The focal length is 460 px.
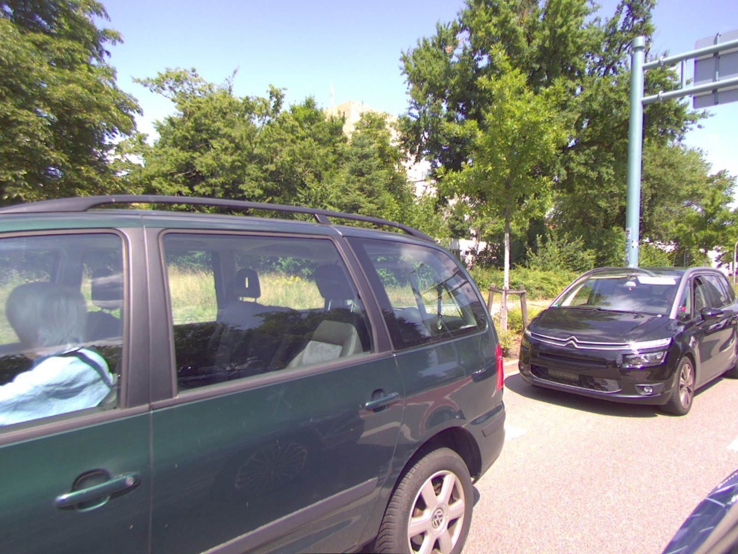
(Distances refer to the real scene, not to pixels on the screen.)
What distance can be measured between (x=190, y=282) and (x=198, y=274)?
1.07ft

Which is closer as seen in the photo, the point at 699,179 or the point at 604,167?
the point at 604,167

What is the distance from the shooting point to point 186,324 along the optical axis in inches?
116

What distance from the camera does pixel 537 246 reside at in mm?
26289

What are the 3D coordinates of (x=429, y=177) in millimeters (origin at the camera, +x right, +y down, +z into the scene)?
(1176, -1892, 9074)

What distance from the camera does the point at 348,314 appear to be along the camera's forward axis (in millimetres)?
3818

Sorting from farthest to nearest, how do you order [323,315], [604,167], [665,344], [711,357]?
[604,167] > [711,357] > [665,344] > [323,315]

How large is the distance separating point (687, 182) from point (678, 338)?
119ft

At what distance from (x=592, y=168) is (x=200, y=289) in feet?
83.5

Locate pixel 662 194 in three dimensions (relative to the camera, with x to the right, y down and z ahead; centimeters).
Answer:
(2496, -676, 3999)

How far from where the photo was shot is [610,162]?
23.5 meters

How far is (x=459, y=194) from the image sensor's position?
9048 millimetres

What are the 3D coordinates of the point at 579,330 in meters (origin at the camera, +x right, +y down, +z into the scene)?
(2.36, 0.58, 5.26)

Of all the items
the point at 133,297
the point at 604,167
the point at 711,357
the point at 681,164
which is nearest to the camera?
the point at 133,297

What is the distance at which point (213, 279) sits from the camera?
5.41 ft

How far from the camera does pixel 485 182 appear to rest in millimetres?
8668

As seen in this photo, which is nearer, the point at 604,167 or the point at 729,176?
the point at 604,167

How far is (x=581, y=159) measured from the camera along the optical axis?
23683mm

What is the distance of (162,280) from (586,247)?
2880 cm

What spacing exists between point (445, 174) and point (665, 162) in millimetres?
33887

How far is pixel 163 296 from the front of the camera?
160 centimetres

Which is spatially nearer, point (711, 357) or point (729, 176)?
point (711, 357)

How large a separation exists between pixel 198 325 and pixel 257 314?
491 mm
